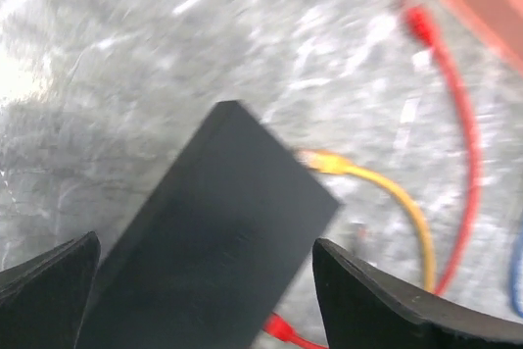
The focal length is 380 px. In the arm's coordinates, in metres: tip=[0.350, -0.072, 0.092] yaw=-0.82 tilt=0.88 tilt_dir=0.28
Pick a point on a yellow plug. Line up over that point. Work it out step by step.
Yellow plug: pixel (328, 162)
Spot straight below the gripper: (163, 224)
Error right in the picture ≈ 0.116 m
Error up in the picture ≈ 0.030 m
Picture right, in the arm's axes = (cos(yaw), sin(yaw)) = (cos(-0.82), sin(-0.82)) = (0.682, -0.731)
Picture up, in the arm's axes = (-sin(yaw), cos(yaw)) = (0.731, 0.682)
Move = error right * picture right + error up * picture up = 0.116 * (0.682, -0.731) + 0.030 * (0.731, 0.682) = (0.101, -0.064) m
New position = tip + move = (0.350, -0.072) + (0.101, -0.064) = (0.451, -0.136) m
Distance to move = sqrt(0.101^2 + (-0.064)^2) = 0.120 m
Lined up to begin with (within 0.02 m)? 0.120 >= 0.02, so no
